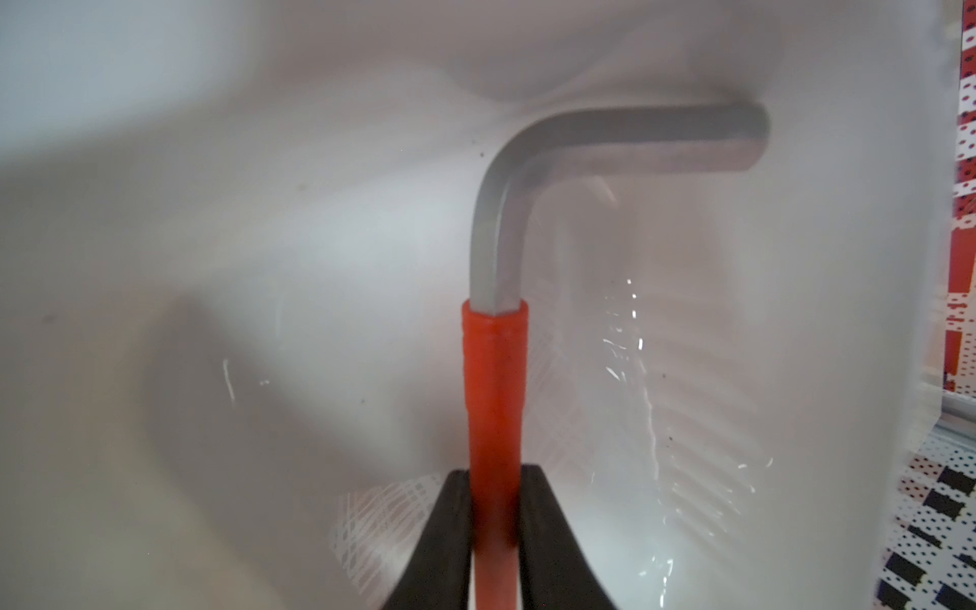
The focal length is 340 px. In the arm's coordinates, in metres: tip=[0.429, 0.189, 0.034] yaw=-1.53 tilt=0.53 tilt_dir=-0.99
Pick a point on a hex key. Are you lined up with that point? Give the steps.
Hex key: pixel (496, 380)
Going straight down, the gripper lands at: (492, 495)
Error right in the image ≈ -0.006 m
Error up in the image ≈ 0.038 m
Image right, in the arm's axes = (cos(yaw), sin(yaw)) = (cos(-1.53), sin(-1.53)) = (0.041, -0.999)
Image up, in the arm's axes = (-sin(yaw), cos(yaw)) = (0.999, 0.041)
Move = error right × image right + error up × image up = -0.006 × (0.041, -0.999) + 0.038 × (0.999, 0.041) = (0.038, 0.008) m
Goal = tip + move = (0.429, 0.189) + (0.038, 0.008) = (0.467, 0.197) m
Distance to move = √(0.038² + 0.008²) = 0.039 m
Lined up (within 0.02 m)? 0.039 ≥ 0.02, so no
